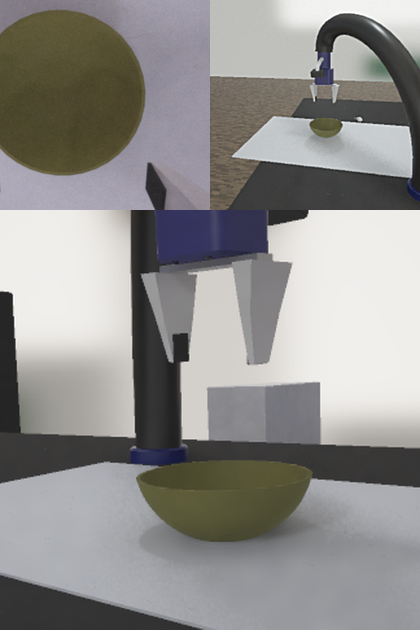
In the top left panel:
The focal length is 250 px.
What distance separates the bowl near [61, 92] from the camera in centimetres?
Answer: about 25.5 cm
What distance separates the point at [192, 132] from the camera in centimetres?
Answer: about 28.0 cm
What distance separates the point at [150, 10] from the camera in centimetres?
Answer: about 24.7 cm
What distance separates the point at [51, 84] from the camera in centimetres?
Answer: about 25.2 cm
What distance separates the point at [135, 166] from the camera in centimetres?
Answer: about 28.5 cm
What distance separates the point at [111, 80] from the camera in centimetres?
Answer: about 24.7 cm
how far is it the point at [192, 132] to the point at [135, 166]
I need it in centimetres.
Answer: about 7.1 cm
